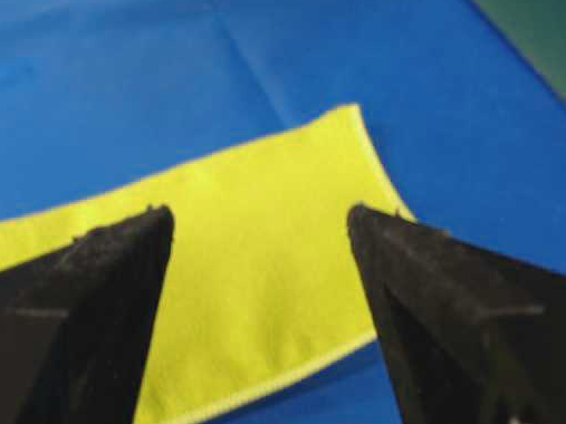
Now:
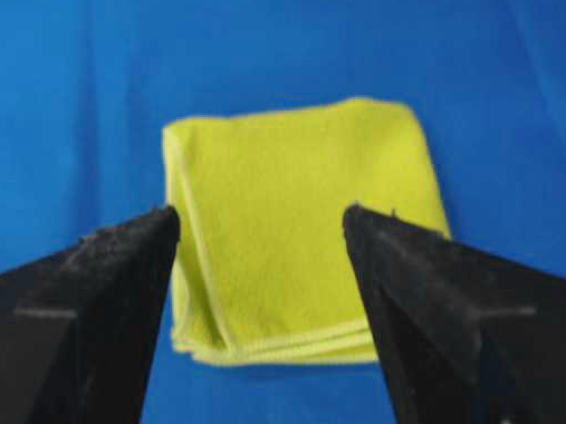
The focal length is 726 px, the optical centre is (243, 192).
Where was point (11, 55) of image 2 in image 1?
out of view
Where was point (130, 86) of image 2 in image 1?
out of view
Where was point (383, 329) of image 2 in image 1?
on the gripper
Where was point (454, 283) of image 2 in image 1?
on the gripper
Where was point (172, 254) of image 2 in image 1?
on the gripper
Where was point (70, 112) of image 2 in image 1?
out of view
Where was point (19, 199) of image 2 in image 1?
out of view
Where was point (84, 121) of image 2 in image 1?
out of view
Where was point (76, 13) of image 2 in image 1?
out of view
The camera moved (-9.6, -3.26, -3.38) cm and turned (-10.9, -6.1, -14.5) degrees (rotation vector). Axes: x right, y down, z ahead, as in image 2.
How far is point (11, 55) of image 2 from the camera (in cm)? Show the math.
Match in image 1: out of view, so can't triangulate
Estimated depth ≈ 47.8 cm
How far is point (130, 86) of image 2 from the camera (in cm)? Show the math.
Match in image 1: out of view, so can't triangulate
Estimated depth ≈ 46.3 cm
